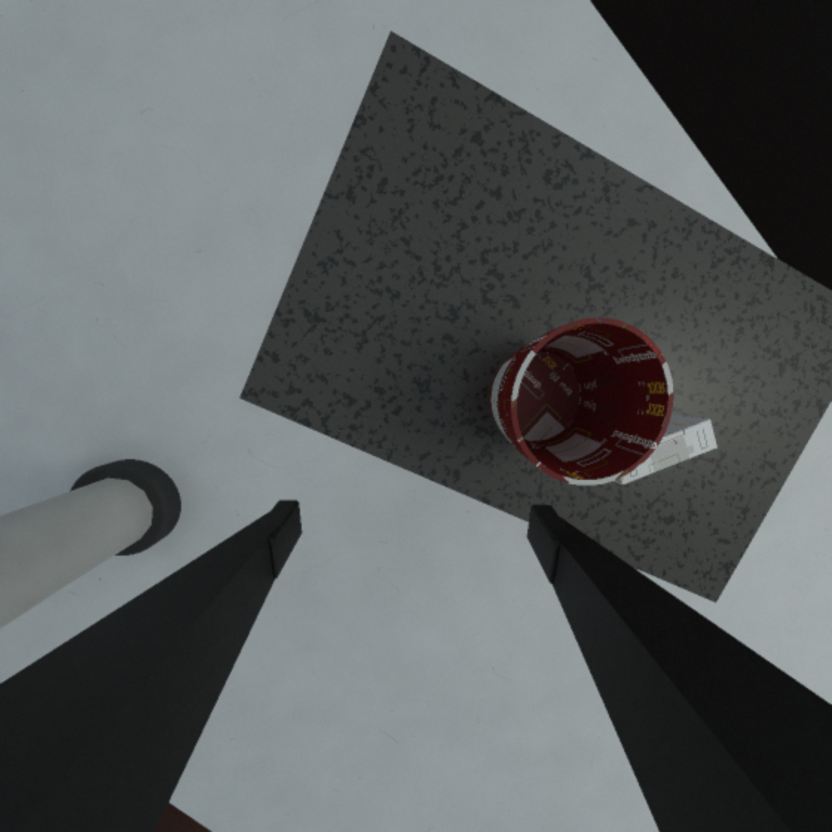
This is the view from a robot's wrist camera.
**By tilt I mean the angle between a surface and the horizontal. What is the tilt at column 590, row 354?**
approximately 81°

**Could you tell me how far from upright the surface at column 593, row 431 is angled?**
approximately 9°

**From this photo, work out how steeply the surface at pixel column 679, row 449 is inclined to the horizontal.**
approximately 0°

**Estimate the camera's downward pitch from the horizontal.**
approximately 82°

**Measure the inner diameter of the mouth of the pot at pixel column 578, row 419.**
approximately 116 millimeters

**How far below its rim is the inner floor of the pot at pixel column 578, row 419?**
approximately 94 millimeters

